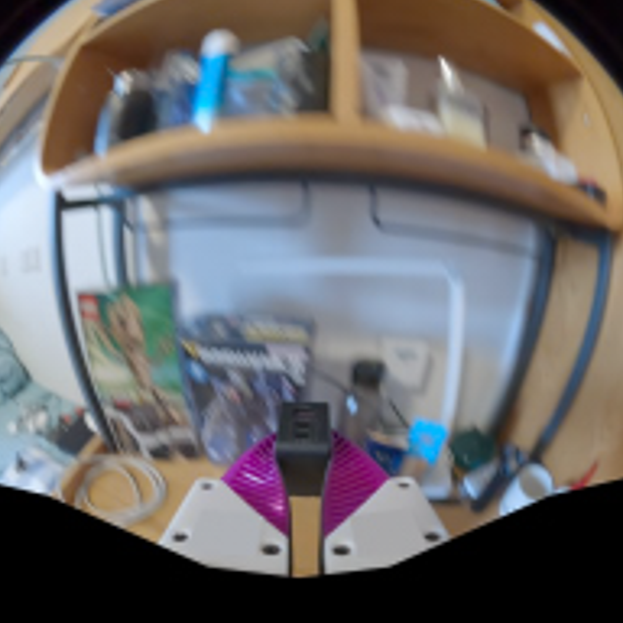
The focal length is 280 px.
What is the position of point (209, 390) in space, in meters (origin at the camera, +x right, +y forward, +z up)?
(-0.156, 0.404, -0.121)

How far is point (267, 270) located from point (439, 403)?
1.557 feet

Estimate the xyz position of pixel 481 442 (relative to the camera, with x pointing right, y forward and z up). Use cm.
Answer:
(38.7, 49.8, -28.9)

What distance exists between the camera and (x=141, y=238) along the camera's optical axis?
20.70 inches

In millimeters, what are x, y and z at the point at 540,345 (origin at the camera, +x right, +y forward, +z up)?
(489, 448, -67)

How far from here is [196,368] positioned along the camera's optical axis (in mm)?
390

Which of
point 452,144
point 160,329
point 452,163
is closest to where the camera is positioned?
point 452,144

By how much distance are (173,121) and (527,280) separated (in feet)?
2.20

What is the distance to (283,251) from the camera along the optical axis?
51.2cm

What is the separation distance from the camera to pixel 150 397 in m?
0.43

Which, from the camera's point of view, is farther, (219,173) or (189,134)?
(219,173)

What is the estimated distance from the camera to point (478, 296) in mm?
494

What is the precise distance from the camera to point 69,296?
1.131ft

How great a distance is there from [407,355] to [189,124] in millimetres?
491

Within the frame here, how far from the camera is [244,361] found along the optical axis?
0.38m

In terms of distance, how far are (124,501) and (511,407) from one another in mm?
853

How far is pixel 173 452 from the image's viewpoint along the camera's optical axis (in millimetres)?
470

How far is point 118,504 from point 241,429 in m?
0.31

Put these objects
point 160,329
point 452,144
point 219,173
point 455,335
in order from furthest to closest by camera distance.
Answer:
point 160,329
point 455,335
point 219,173
point 452,144

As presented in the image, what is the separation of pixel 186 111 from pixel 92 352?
0.42 metres

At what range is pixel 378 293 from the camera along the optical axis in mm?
518

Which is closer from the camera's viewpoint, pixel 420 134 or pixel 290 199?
pixel 420 134

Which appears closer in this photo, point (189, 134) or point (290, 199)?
point (189, 134)
